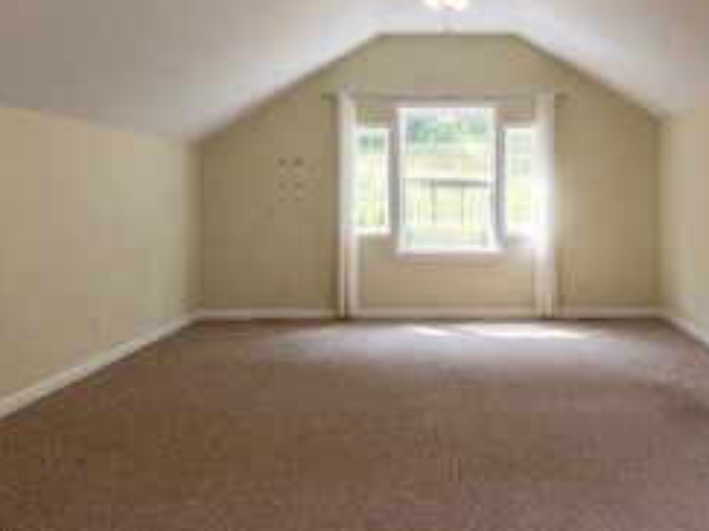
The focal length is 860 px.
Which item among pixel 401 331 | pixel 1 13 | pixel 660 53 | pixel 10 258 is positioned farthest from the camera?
pixel 401 331

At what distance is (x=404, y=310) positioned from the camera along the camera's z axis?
7743 millimetres

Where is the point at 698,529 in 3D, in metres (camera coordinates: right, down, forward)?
(1.12, 0.84, 2.77)

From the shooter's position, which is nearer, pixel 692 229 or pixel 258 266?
pixel 692 229

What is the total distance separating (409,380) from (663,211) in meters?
3.33

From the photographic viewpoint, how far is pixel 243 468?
11.9 feet

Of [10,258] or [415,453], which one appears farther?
[10,258]

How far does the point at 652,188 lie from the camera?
739 cm

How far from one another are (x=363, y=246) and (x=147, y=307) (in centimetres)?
199

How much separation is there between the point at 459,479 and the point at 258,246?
467 centimetres

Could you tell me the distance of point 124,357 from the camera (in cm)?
610

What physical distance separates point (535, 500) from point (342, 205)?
186 inches

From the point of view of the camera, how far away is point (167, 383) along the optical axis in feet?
17.4

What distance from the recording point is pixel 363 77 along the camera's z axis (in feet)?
24.9

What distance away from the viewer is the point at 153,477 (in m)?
3.56

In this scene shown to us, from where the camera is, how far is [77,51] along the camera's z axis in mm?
4293

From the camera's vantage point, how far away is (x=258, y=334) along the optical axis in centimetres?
704

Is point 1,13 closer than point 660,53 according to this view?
Yes

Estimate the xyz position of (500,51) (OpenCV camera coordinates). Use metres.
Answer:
(1.32, -1.93, 7.47)

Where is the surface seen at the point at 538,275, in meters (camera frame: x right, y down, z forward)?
(1.64, 0.08, 7.51)

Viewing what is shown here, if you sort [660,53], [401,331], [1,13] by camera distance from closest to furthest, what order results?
[1,13] < [660,53] < [401,331]

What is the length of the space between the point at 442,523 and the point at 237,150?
5289 millimetres

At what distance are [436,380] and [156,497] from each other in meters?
2.19
